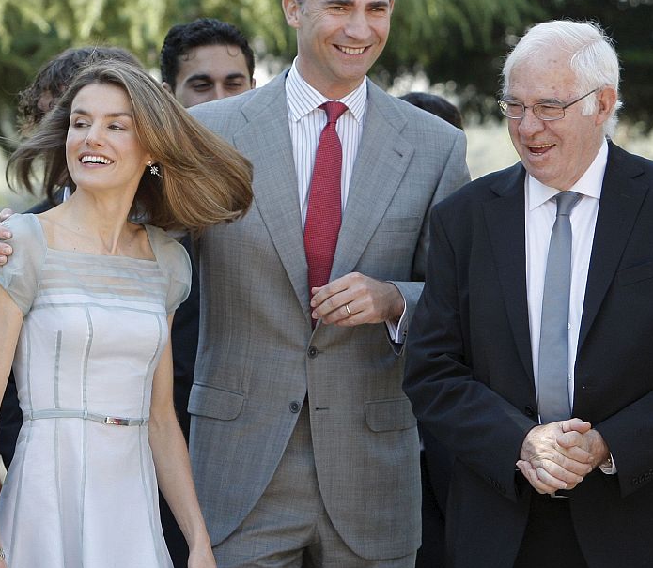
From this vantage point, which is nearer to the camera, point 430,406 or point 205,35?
point 430,406

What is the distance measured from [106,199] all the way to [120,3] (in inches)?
454

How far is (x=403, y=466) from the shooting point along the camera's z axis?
23.4 ft

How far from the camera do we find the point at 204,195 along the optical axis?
255 inches

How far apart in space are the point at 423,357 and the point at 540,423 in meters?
0.38

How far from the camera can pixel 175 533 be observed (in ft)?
27.5

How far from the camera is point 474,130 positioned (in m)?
23.2

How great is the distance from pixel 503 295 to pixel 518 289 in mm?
45

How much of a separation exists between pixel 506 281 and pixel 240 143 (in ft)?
3.89

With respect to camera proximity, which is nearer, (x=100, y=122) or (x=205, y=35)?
(x=100, y=122)

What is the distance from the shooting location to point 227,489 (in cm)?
690

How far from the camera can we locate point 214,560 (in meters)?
6.46

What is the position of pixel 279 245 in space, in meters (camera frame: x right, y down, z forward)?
(-0.13, -0.10, 6.81)

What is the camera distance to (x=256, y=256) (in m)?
6.86

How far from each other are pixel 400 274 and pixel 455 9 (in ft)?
39.4

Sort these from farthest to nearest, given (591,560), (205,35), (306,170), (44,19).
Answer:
(44,19)
(205,35)
(306,170)
(591,560)

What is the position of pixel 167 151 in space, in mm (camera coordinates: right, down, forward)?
(-400, -334, 6298)

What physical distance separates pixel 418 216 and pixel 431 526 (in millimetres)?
1832

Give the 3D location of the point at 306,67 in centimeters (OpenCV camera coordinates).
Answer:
(-6, -62, 713)

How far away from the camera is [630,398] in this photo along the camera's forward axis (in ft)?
19.7

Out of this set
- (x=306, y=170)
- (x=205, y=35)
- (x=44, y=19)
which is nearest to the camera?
(x=306, y=170)

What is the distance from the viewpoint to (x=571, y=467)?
570 cm
